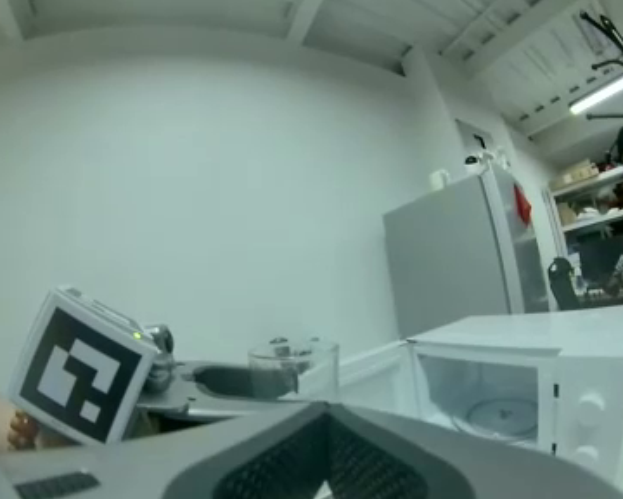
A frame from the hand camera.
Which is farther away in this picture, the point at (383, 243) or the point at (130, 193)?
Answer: the point at (383, 243)
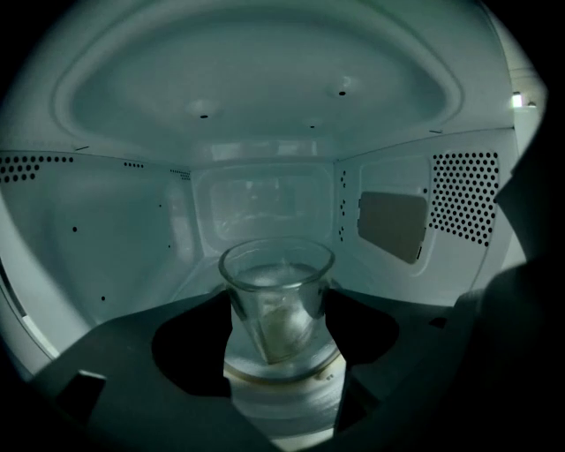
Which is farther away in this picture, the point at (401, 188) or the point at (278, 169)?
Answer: the point at (278, 169)
